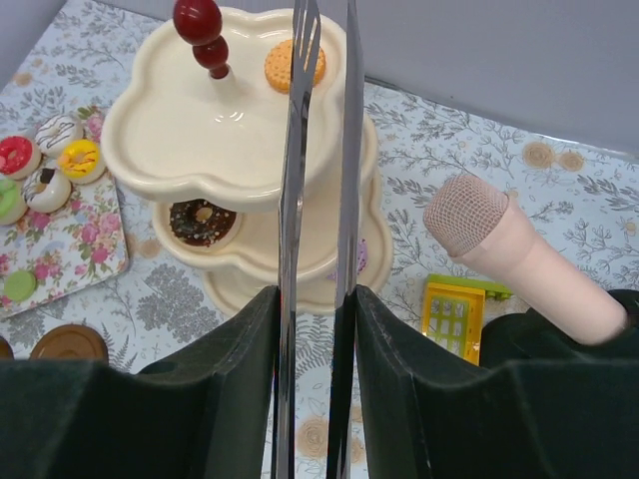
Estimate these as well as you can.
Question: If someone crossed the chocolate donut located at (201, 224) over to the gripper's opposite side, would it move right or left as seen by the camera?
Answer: right

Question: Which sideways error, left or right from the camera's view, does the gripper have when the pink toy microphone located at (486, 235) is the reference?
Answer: left

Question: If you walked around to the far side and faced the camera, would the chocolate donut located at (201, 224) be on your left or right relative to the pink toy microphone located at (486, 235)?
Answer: right

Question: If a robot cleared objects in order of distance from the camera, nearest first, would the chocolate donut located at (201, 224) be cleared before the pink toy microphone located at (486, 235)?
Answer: no

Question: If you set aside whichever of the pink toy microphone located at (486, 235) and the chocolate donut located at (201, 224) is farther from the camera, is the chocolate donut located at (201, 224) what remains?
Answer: no

